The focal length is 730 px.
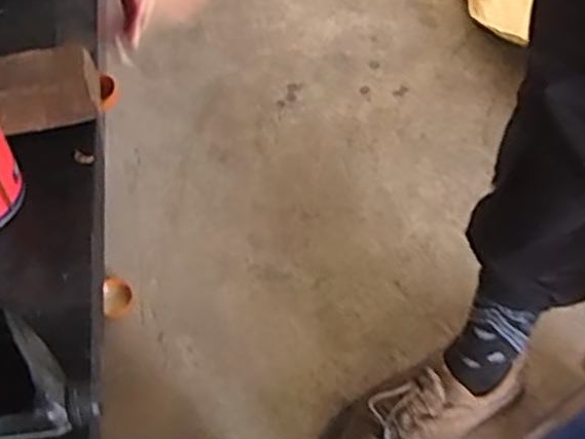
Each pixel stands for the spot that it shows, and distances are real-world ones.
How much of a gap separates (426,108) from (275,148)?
25.3 centimetres

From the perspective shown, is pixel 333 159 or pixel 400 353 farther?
pixel 333 159

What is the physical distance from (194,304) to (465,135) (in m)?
0.497

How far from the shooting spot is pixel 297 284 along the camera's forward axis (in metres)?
1.075

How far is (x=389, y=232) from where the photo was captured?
3.622ft

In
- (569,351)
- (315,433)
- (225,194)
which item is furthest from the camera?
(225,194)

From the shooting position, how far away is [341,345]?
3.293ft

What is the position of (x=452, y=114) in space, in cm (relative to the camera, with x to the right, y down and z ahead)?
(25.1, -16.7, 120.4)

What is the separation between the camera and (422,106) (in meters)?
1.220

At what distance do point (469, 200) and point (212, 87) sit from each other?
1.428ft

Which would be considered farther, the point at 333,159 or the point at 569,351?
the point at 333,159

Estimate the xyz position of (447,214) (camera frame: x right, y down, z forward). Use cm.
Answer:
(22.2, -0.7, 109.5)

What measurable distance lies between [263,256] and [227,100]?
10.68 inches

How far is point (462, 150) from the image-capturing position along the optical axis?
3.794 feet

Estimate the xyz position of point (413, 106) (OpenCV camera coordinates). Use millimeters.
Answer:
(194, -184, 1221)

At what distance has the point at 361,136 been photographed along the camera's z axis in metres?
1.192

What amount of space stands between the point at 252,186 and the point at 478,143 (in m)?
0.351

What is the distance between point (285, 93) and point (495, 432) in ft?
1.991

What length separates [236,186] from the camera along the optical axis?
3.752 ft

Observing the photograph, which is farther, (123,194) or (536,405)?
(123,194)

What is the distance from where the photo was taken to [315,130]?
119.6 centimetres

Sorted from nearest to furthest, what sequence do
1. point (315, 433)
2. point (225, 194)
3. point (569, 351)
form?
1. point (315, 433)
2. point (569, 351)
3. point (225, 194)

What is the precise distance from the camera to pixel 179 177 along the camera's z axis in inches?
44.06
